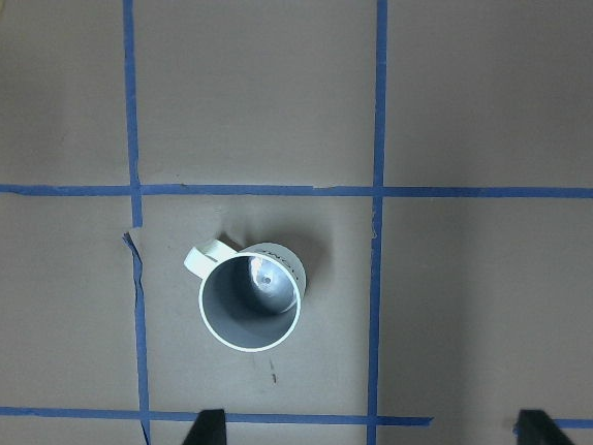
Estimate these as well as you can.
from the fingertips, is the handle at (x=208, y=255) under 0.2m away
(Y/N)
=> N.
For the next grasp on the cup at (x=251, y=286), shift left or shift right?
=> left
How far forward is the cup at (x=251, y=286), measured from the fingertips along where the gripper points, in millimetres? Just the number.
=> 328
